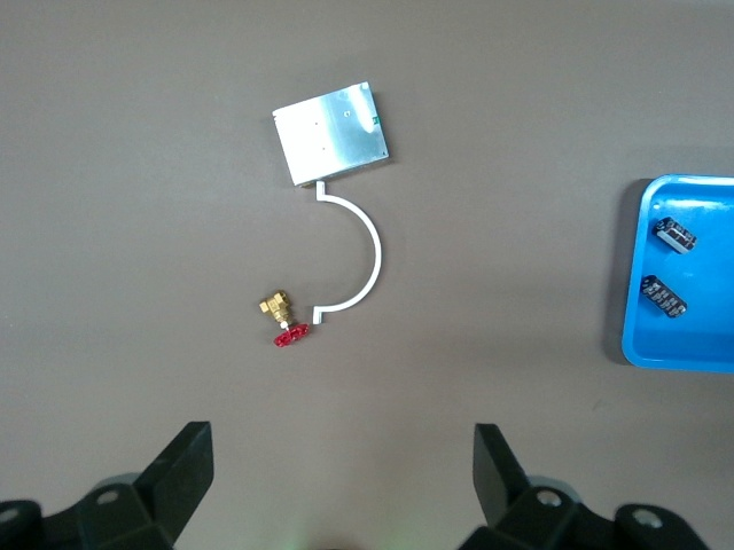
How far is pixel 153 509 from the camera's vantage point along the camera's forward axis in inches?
4.42

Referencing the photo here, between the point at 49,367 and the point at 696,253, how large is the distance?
37.83 inches

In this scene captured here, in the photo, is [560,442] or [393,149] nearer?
[393,149]

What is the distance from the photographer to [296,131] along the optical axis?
0.575m

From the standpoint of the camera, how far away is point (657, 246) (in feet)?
2.015

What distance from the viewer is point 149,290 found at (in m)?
0.650

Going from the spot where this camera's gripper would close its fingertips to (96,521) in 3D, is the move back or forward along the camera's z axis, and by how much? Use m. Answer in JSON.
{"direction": "back", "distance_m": 0.069}

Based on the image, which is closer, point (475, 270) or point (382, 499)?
point (475, 270)

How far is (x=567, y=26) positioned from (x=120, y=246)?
689 millimetres

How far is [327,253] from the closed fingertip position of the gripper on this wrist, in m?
0.484

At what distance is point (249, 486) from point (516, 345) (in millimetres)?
463

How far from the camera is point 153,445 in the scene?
0.685 meters

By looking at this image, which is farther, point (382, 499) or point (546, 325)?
point (382, 499)

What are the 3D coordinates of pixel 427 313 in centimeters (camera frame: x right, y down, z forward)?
(8.1, 4.8, 64.2)

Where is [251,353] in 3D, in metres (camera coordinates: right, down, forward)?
(-0.176, 0.109, 0.659)

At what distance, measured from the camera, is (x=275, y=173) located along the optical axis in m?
0.622

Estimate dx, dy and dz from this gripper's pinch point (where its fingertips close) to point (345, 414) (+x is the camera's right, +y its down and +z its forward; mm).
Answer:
(-27, 140, 503)

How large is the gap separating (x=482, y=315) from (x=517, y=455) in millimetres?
225

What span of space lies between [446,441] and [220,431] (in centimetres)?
34.4

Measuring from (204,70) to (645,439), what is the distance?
829mm

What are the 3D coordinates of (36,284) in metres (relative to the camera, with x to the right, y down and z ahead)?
(-0.497, 0.007, 0.654)

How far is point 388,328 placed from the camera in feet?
2.123

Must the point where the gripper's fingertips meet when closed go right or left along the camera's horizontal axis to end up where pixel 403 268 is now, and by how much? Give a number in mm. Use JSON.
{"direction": "right", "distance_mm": 56}

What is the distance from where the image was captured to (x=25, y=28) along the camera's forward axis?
0.605 m

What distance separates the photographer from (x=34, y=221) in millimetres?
641
